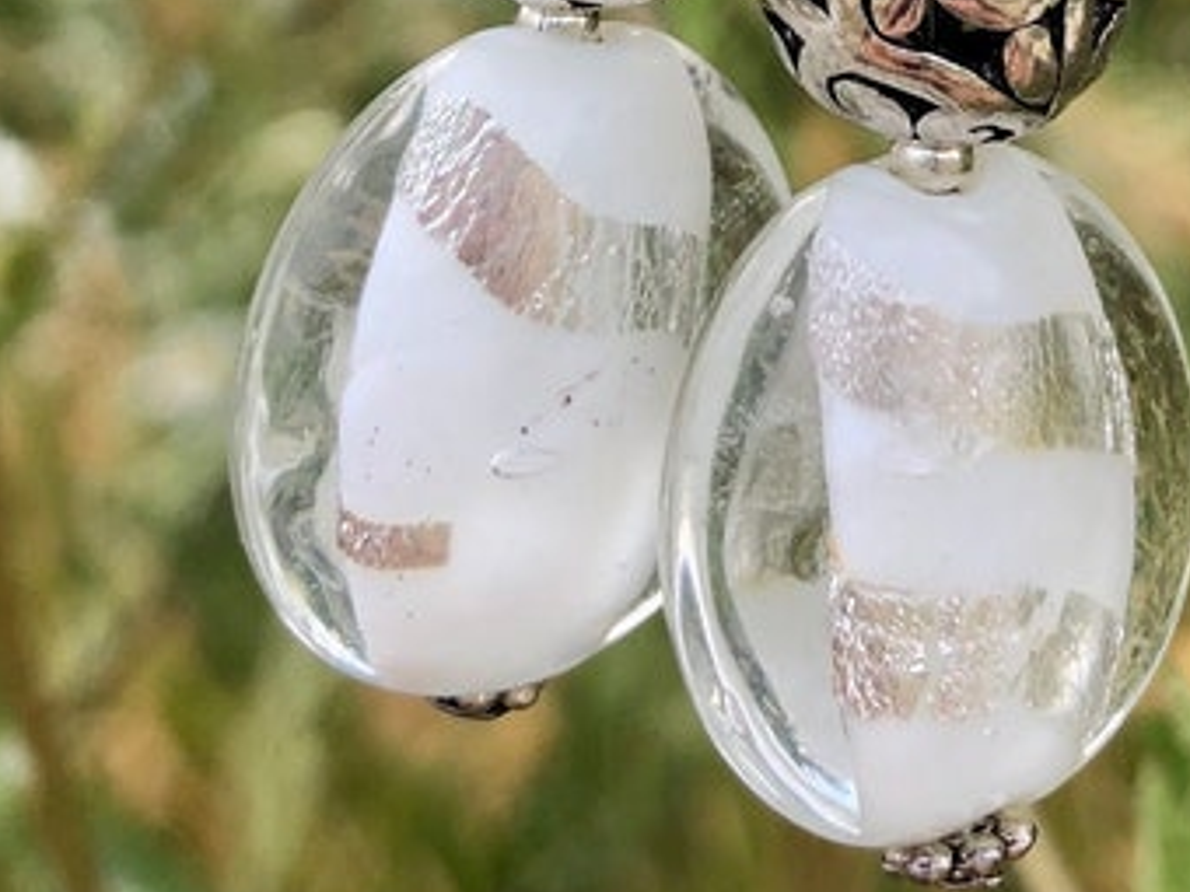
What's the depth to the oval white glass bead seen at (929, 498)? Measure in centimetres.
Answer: 10.2
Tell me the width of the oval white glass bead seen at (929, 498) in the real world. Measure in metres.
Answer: 0.015
